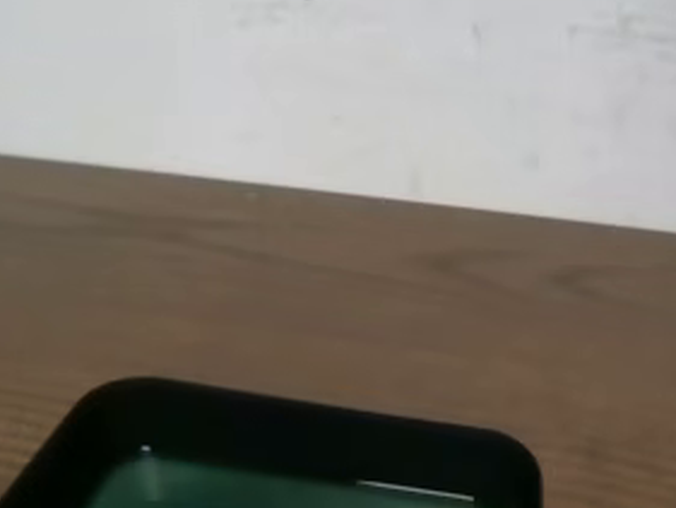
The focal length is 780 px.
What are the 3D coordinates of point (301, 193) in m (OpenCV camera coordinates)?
(-0.027, -0.047, 0.630)

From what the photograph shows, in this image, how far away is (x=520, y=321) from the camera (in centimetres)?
46.8

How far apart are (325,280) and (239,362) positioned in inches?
4.09

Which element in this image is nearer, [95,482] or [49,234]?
[95,482]

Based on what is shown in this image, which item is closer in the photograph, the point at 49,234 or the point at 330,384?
the point at 330,384

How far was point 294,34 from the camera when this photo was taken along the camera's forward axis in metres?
0.591

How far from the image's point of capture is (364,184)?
62.9 centimetres

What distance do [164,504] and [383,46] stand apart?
37.8 centimetres

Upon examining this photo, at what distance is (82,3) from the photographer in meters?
0.612

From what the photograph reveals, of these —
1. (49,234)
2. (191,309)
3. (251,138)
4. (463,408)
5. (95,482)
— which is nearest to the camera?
(95,482)

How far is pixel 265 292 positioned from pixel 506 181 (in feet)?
0.737

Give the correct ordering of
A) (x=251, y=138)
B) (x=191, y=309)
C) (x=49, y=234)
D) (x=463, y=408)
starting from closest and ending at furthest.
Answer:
(x=463, y=408) → (x=191, y=309) → (x=49, y=234) → (x=251, y=138)

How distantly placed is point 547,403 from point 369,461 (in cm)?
12.0

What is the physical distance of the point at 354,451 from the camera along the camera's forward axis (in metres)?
0.324

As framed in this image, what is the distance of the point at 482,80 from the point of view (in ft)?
1.891

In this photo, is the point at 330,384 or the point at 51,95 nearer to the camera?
the point at 330,384

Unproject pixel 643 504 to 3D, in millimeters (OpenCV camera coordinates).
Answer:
(136, 111, 332)

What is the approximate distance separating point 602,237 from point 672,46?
5.54 inches

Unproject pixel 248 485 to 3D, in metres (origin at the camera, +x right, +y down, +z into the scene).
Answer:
(-0.038, 0.099, 0.331)

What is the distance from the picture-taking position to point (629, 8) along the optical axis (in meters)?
0.536

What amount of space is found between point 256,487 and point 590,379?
0.197 metres

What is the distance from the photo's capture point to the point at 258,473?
1.101 feet

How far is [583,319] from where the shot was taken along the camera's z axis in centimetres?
47.3
